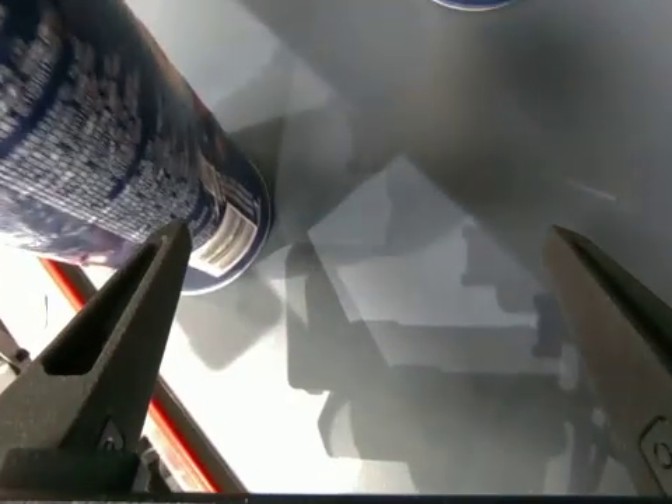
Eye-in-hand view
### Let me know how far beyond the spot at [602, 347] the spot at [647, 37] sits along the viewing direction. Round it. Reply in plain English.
Around 11 centimetres, I think.

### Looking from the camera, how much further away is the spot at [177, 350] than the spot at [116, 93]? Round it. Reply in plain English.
Around 11 centimetres deeper.

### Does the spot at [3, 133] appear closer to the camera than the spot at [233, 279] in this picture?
yes

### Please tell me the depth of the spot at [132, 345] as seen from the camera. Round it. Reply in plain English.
Maybe 9 centimetres.

